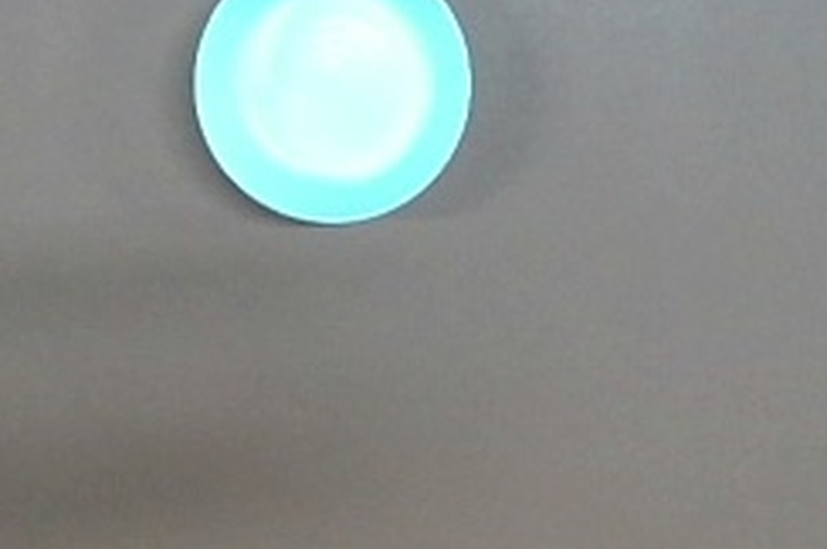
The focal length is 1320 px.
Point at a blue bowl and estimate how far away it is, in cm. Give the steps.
Pixel: (333, 76)
Opposite edges: (194, 84), (469, 84)
Size in the image = 469 − 194 = 275 px
Real size ≈ 12.3 cm
Distance = focal length × real size ÷ size in the image = 1320 × 12.3 ÷ 275 = 59.0 cm
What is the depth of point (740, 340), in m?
0.634
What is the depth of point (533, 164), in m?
0.619
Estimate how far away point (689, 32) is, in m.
0.605
